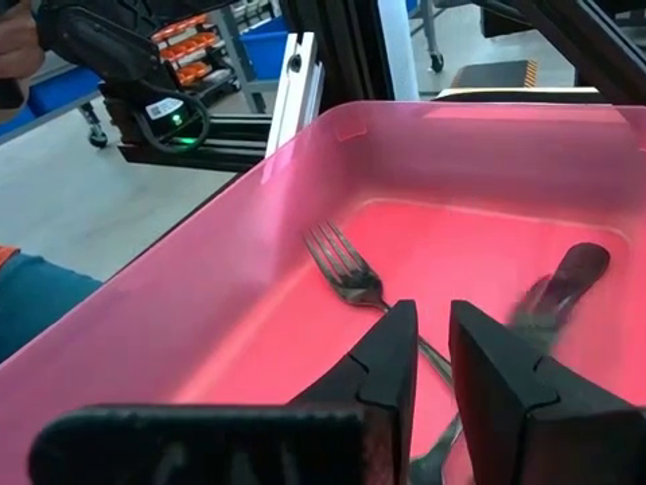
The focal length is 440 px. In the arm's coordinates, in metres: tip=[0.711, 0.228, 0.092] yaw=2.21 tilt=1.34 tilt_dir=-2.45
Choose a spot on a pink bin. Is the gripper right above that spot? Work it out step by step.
Pink bin: pixel (495, 115)
Spot straight below the gripper: (457, 467)
Error right in the picture ≈ 0.046 m
Error up in the picture ≈ 0.147 m
Picture right, in the arm's axes = (cos(yaw), sin(yaw)) = (cos(2.21), sin(2.21)) = (-0.597, 0.803)
Picture up, in the arm's axes = (-sin(yaw), cos(yaw)) = (-0.803, -0.597)
Move = error right · picture right + error up · picture up = 0.046 · (-0.597, 0.803) + 0.147 · (-0.803, -0.597) = (-0.146, -0.051) m
Target = tip + move = (0.711, 0.228) + (-0.146, -0.051) = (0.565, 0.177) m
Distance to move = √((-0.146)² + (-0.051)²) = 0.155 m
Lined up (within 0.02 m)? 0.155 ≥ 0.02, so no
